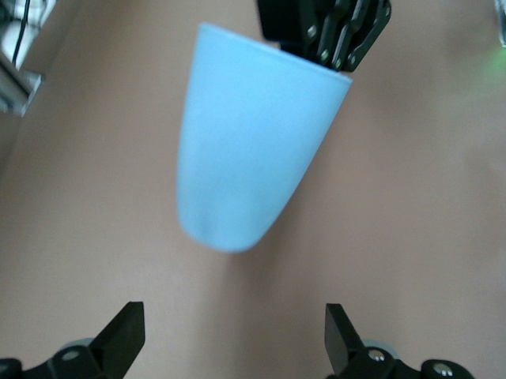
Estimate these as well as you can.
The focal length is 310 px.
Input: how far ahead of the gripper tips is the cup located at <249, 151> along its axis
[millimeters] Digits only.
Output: 31
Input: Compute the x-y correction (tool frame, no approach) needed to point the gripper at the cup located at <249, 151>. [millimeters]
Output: right by 7 / up by 85
